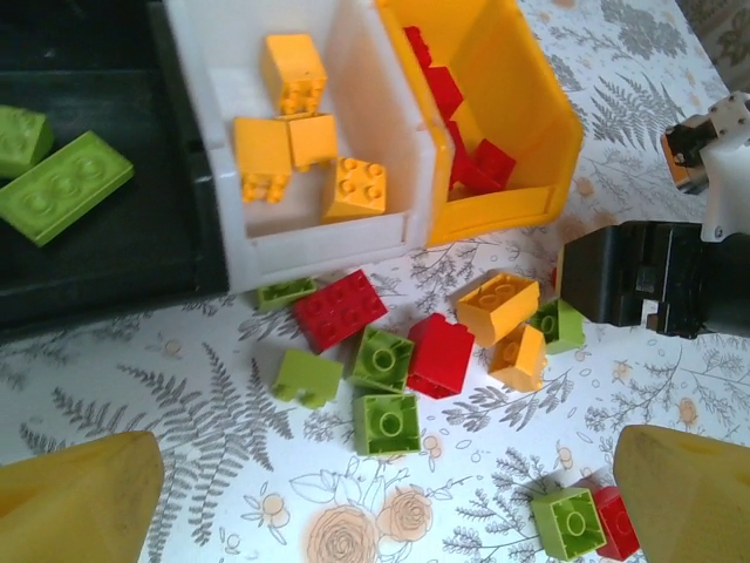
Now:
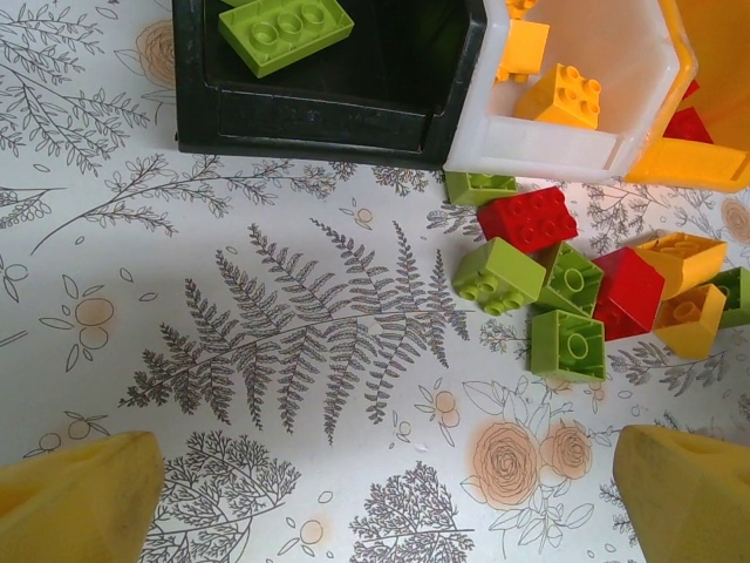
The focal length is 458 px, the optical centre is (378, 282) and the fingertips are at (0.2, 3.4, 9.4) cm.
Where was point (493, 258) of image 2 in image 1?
[283, 371]
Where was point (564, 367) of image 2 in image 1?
[376, 450]
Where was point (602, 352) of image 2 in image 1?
[417, 422]
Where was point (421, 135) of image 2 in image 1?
[192, 276]
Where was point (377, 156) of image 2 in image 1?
[157, 303]
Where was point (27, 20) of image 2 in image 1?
out of view
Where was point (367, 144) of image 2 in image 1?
[141, 298]
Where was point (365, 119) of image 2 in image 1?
[128, 281]
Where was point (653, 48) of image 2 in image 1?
[410, 135]
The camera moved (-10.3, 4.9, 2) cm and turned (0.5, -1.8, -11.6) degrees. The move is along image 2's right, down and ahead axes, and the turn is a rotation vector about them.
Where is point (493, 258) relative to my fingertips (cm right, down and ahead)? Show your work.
Match in image 1: (283, 371)
Lens distortion: small
With the camera's turn undone = (283, 371) rotated by (-0.5, 1.8, 11.6) degrees = (281, 355)
Shift in x = 281 − 493 = -212 px
Pixels from centre = 281 − 378 = -97 px
Depth = (focal length × move right − pixels from centre × move ahead) ÷ shift = (458 × (-10.3) − (-97) × 2) ÷ (-212) = (-4717.4 − (-194)) ÷ (-212) = -4523.4 ÷ (-212) = 21.3 cm
Right of the camera = (x − centre x) × depth ÷ focal length = (493 − 378) × 21.3 ÷ 458 = 5.3 cm
Down from the camera = (y − centre y) × depth ÷ focal length = (258 − 282) × 21.3 ÷ 458 = -1.1 cm
From the fingertips = (right, down, depth) − fingertips = (5.3, -1.1, 21.3) − (0.2, 3.4, 9.4) = (5.1, -4.5, 11.9) cm
Between the fingers? no
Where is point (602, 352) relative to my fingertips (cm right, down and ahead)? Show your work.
Match in image 1: (417, 422)
Lens distortion: small
With the camera's turn undone = (417, 422) rotated by (-0.5, 1.8, 11.6) degrees = (402, 433)
Shift in x = 402 − 602 = -200 px
Pixels from centre = 402 − 378 = 24 px
Depth = (focal length × move right − pixels from centre × move ahead) ÷ shift = (458 × (-10.3) − 24 × 2) ÷ (-200) = (-4717.4 − 48) ÷ (-200) = -4765.4 ÷ (-200) = 23.8 cm
Right of the camera = (x − centre x) × depth ÷ focal length = (602 − 378) × 23.8 ÷ 458 = 11.6 cm
Down from the camera = (y − centre y) × depth ÷ focal length = (352 − 282) × 23.8 ÷ 458 = 3.6 cm
From the fingertips = (right, down, depth) − fingertips = (11.6, 3.6, 23.8) − (0.2, 3.4, 9.4) = (11.4, 0.2, 14.4) cm
Between the fingers? no
